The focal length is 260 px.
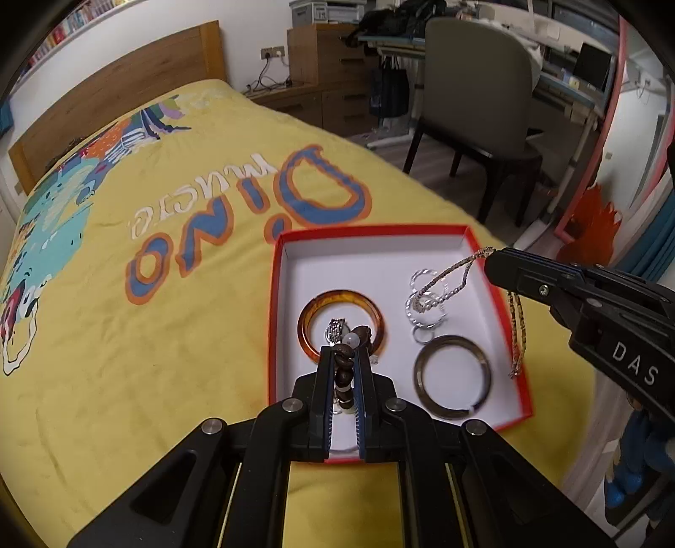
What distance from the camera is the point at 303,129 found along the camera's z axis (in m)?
0.515

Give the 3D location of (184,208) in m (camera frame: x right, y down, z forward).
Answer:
(-0.251, -0.125, 0.343)

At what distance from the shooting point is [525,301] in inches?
9.71

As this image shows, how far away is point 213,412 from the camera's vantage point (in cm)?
18.4

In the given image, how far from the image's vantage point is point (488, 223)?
41.88 inches

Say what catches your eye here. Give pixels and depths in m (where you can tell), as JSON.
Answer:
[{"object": "red-rimmed white box", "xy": [274, 295], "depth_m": 0.220}, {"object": "yellow bedspread", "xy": [148, 337], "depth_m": 0.219}, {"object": "thin beaded chain", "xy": [517, 329]}, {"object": "grey chair", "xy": [473, 97], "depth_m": 0.570}, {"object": "amber bangle", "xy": [314, 306]}, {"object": "dark metal bangle", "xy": [452, 375]}]

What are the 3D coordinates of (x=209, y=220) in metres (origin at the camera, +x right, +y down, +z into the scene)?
(-0.183, -0.092, 0.313)

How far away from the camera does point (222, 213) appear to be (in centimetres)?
31.8

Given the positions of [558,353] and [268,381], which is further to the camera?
[558,353]

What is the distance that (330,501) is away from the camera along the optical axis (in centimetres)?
14.6

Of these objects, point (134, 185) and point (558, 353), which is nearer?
point (558, 353)

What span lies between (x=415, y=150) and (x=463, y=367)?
0.985 metres

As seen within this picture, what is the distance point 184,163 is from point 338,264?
480 millimetres

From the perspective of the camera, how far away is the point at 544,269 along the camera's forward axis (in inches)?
3.59

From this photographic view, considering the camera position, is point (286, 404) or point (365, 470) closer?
point (286, 404)

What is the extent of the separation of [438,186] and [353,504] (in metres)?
1.370

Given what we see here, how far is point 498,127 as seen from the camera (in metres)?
0.572

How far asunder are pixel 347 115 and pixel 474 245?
1636mm
